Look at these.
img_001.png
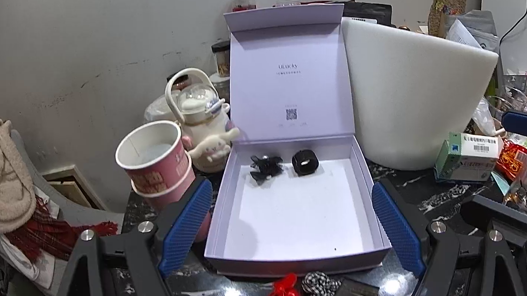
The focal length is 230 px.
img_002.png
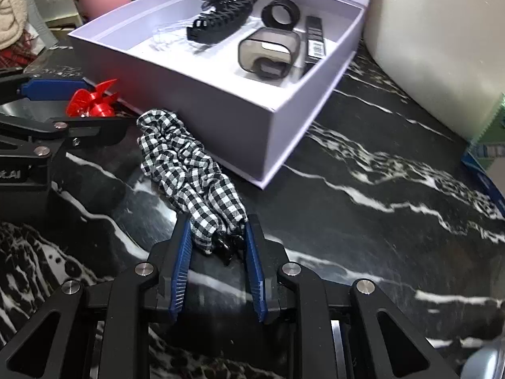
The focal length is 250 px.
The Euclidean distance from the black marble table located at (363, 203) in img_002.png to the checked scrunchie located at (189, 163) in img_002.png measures 10.8 cm.
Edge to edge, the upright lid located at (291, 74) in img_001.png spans 22.2 cm.
